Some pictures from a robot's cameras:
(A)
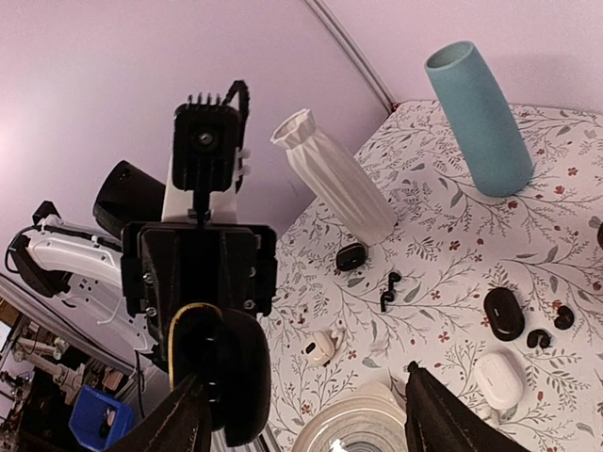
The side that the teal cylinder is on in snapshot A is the right.
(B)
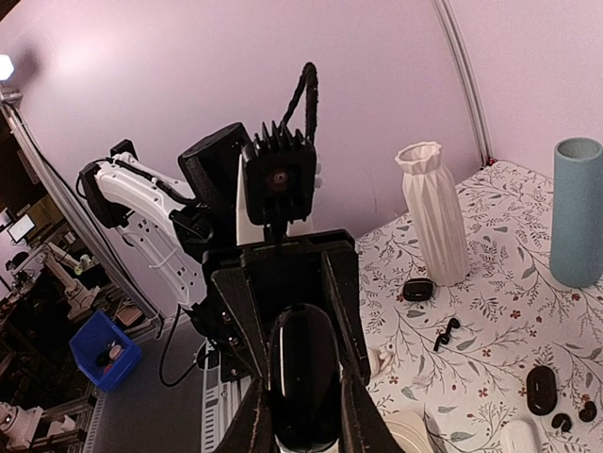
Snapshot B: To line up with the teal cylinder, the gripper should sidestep right.
